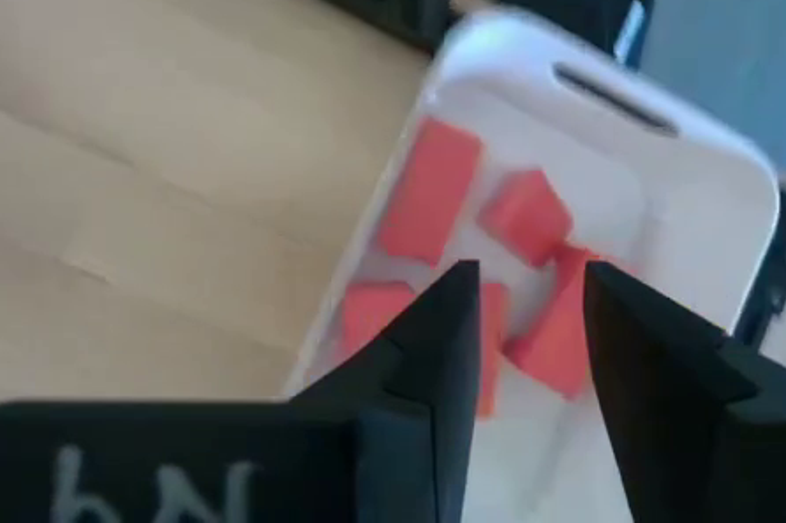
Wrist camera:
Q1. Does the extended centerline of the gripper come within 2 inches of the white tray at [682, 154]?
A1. No.

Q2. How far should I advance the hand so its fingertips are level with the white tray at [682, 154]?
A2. Close to 5.4 inches.

